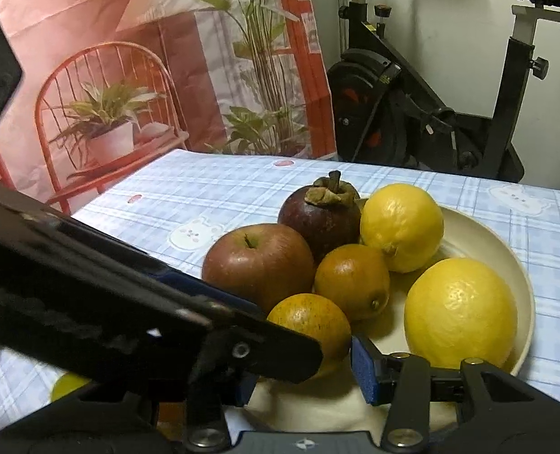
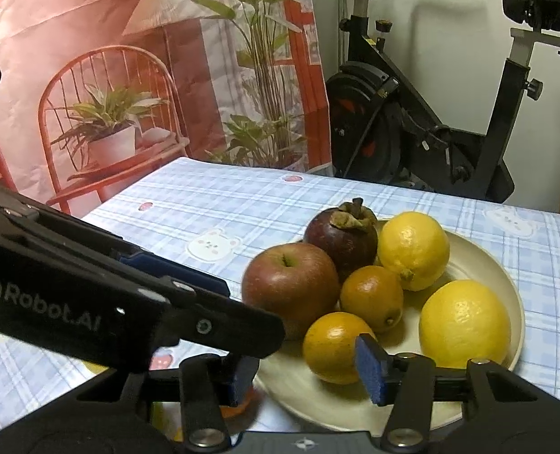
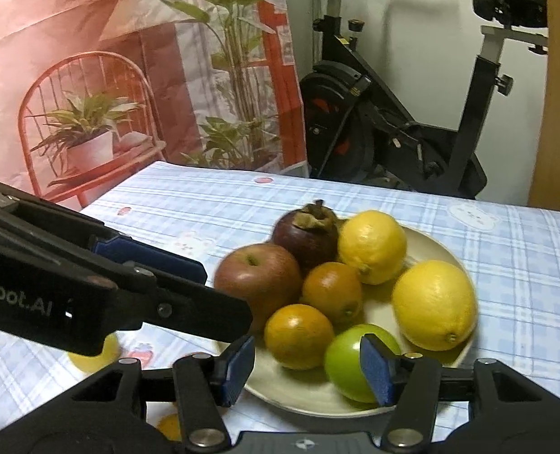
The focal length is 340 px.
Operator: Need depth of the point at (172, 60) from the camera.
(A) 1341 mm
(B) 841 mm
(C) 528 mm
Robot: (B) 841 mm
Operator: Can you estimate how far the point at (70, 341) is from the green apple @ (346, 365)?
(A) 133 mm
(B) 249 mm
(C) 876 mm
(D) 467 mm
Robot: (A) 133 mm
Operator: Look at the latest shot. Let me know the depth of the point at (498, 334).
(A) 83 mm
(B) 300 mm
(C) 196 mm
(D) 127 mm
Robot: (C) 196 mm
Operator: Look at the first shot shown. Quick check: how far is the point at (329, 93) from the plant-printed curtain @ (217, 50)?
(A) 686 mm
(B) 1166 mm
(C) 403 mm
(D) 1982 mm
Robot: (C) 403 mm
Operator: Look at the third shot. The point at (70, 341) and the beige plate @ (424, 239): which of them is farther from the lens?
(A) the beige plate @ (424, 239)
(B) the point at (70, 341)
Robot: (A) the beige plate @ (424, 239)
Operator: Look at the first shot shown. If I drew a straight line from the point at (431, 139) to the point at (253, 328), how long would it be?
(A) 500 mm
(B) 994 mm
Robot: (B) 994 mm
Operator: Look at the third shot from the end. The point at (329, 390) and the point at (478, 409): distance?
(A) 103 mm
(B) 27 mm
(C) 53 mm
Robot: (A) 103 mm
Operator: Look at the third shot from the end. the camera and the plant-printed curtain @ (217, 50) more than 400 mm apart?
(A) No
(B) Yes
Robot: (B) Yes
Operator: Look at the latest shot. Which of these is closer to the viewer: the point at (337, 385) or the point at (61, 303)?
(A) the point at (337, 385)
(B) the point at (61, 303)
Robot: (B) the point at (61, 303)
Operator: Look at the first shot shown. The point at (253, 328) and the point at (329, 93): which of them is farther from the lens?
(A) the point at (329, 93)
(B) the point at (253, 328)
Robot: (A) the point at (329, 93)
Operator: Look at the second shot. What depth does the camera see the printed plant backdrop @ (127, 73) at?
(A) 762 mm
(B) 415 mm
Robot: (A) 762 mm
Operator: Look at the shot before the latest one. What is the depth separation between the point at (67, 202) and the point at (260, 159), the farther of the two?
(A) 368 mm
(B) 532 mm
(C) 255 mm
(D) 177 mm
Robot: (C) 255 mm
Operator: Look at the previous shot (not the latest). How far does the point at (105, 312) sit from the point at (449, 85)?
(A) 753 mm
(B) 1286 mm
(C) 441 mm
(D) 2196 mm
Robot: (B) 1286 mm
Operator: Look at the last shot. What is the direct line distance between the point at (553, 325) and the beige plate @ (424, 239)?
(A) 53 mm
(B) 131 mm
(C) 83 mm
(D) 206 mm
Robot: (B) 131 mm
